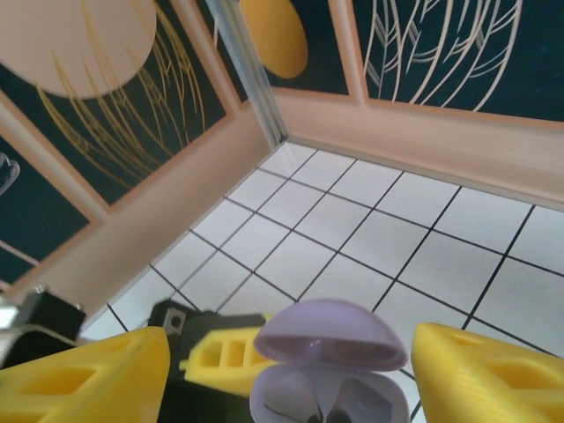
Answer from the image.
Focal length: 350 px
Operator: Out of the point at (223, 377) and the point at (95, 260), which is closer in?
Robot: point at (223, 377)
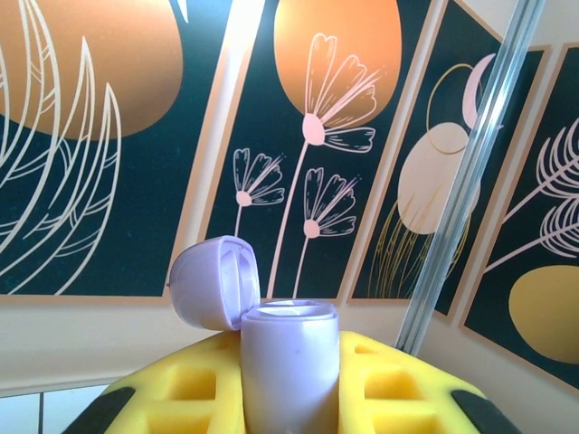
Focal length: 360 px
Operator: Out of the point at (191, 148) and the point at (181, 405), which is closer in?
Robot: point at (181, 405)
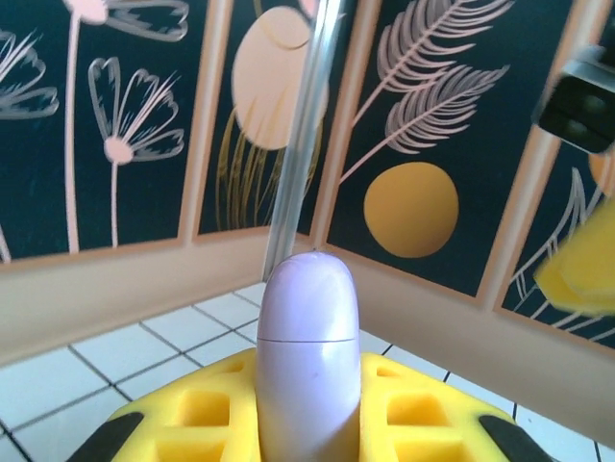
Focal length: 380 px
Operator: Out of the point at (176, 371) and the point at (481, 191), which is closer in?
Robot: point at (176, 371)
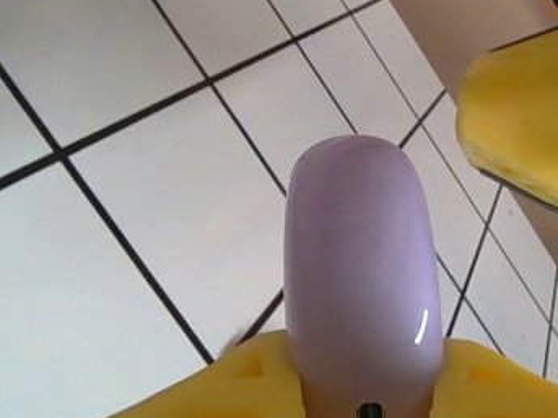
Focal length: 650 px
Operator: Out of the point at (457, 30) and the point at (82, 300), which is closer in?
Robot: point at (82, 300)
